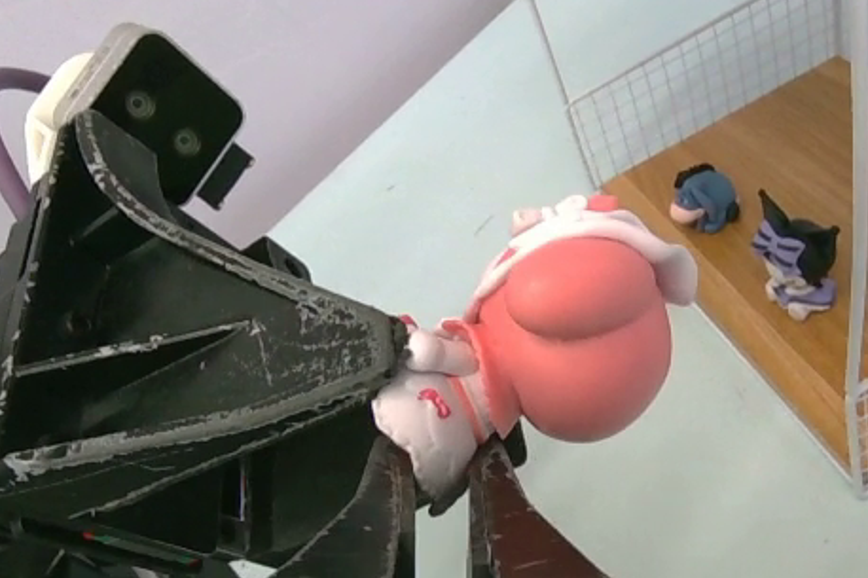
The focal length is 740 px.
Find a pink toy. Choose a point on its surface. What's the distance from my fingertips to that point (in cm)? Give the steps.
Where the fingertips would meet: at (445, 458), depth ≈ 14.9 cm
Pink toy: at (560, 345), depth ≈ 11.5 cm
Forward = object depth - fingertip depth = 11.5 - 14.9 = -3.4 cm
Right of the fingertips ≈ 1.8 cm
Down from the fingertips ≈ -2.1 cm
Straight-line distance = √(forward² + right² + down²) = √((-3.4)² + 1.8² + (-2.1)²) = 4.4 cm
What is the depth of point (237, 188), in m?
0.75
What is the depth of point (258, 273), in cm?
14.0
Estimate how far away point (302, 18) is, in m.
0.74
